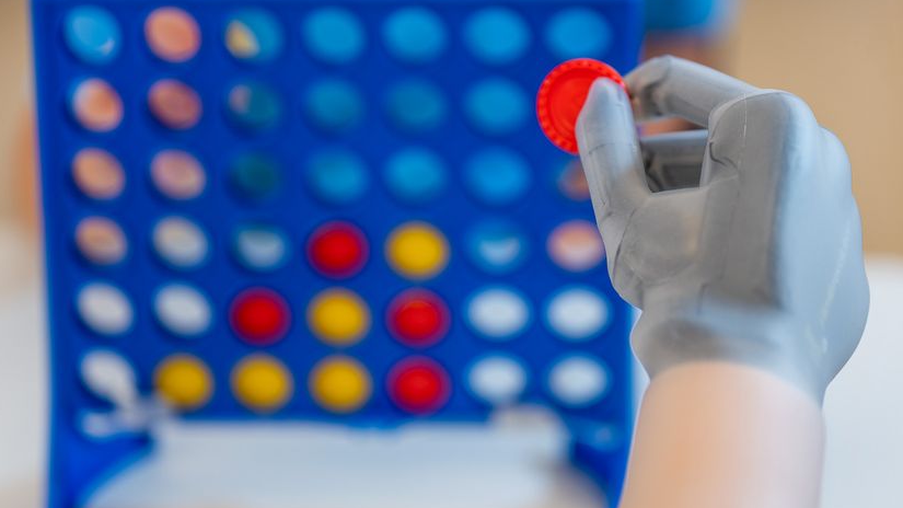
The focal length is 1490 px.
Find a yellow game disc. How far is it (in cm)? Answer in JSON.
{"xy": [417, 251], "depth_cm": 66.8}
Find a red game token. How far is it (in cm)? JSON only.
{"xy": [568, 97], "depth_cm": 50.7}
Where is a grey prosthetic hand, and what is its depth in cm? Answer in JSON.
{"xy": [728, 224], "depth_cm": 44.3}
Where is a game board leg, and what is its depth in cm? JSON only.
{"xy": [76, 491], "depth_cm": 69.1}
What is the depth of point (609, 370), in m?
0.671
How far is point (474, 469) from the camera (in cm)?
73.1
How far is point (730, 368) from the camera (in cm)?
44.2
